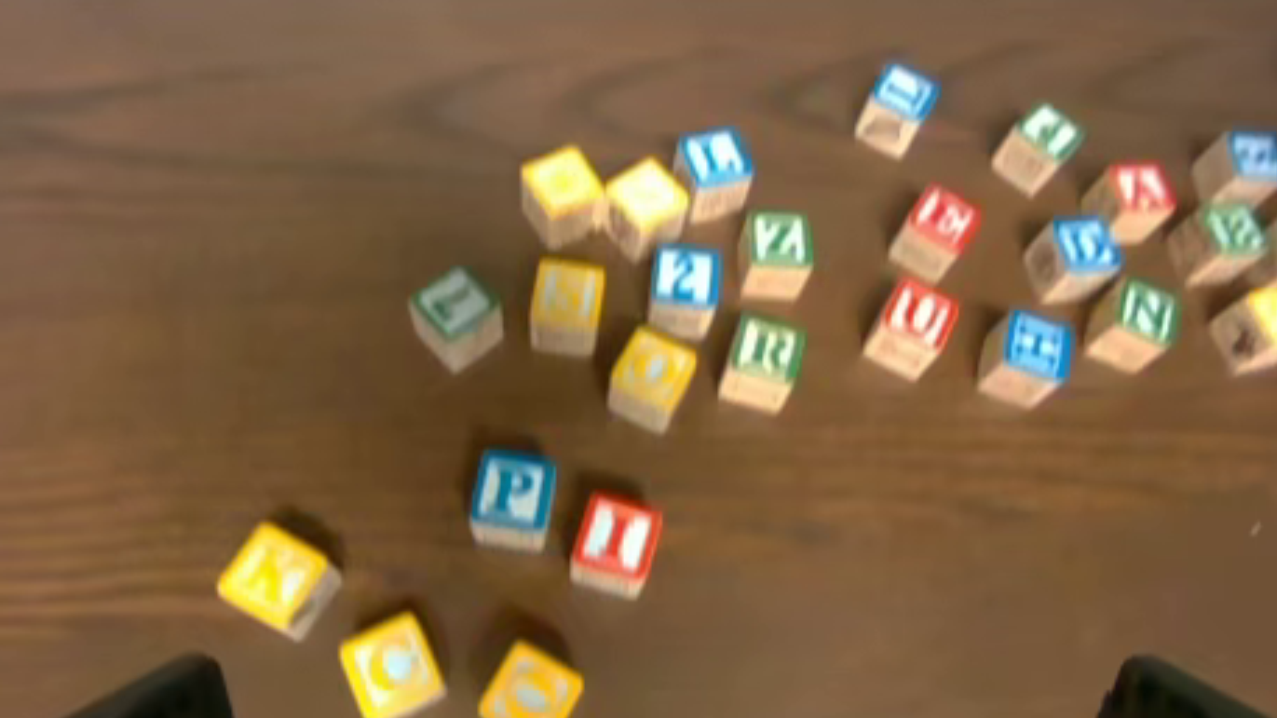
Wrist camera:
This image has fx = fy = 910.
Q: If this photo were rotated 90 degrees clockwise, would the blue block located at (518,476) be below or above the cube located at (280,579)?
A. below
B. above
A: A. below
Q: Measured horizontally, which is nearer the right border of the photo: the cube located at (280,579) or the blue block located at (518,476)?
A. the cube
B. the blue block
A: B. the blue block
